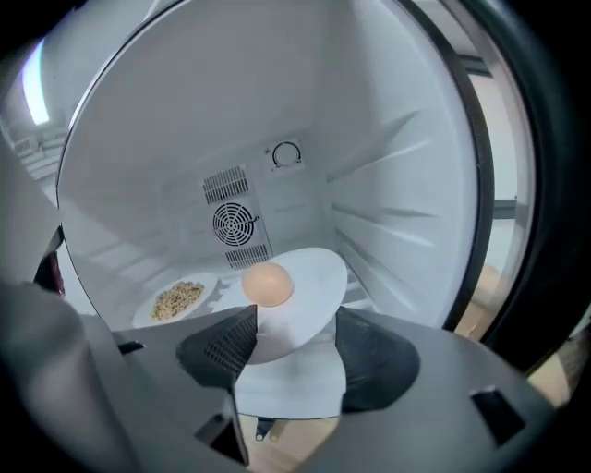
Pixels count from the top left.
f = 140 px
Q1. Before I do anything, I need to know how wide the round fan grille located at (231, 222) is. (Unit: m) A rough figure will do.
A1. approx. 0.08 m

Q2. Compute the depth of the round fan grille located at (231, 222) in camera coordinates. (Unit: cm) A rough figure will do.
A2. approx. 23 cm

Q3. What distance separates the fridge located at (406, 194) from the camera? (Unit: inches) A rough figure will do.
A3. approx. 2 in

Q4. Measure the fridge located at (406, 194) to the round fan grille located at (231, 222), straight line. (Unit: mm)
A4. approx. 246 mm

